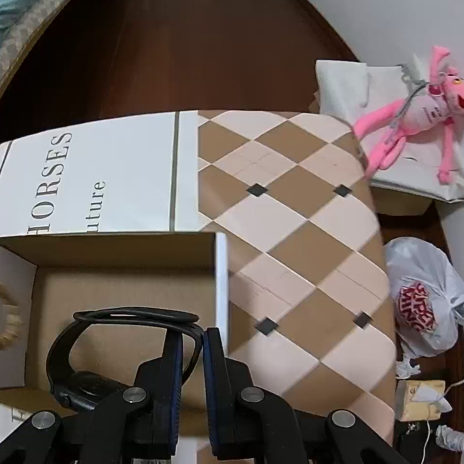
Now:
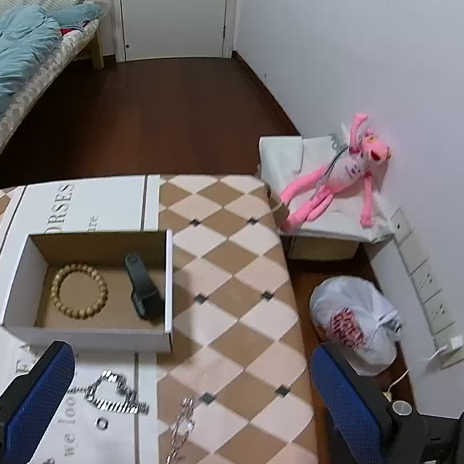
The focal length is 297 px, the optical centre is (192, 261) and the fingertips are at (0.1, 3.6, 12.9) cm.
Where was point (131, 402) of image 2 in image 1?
out of view
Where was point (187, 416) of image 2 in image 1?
out of view
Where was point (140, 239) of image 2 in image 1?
[173, 242]
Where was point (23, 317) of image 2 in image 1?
[2, 374]
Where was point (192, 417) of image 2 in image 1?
out of view
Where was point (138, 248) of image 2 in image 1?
[170, 250]
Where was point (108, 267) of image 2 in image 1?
[127, 272]
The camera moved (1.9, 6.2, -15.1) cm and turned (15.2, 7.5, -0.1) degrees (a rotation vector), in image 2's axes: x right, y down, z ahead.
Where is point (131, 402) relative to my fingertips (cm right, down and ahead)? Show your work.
In image 1: out of view, so can't triangulate
Depth ≈ 28.4 cm
Right of the camera ≈ -6.4 cm
Down from the camera ≈ 14.9 cm
From the fingertips = (right, down, depth) − fingertips = (-6.4, 14.9, 28.4) − (0.1, 3.6, 12.9) = (-6.5, 11.3, 15.5) cm
Would closing now pinch that exact spot? no
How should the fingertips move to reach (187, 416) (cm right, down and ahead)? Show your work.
In image 1: out of view, so can't triangulate
Depth ≈ 27.9 cm
Right of the camera ≈ -0.5 cm
Down from the camera ≈ 16.1 cm
From the fingertips = (right, down, depth) − fingertips = (-0.5, 16.1, 27.9) − (0.1, 3.6, 12.9) = (-0.6, 12.5, 15.0) cm
Would closing now pinch that exact spot? no
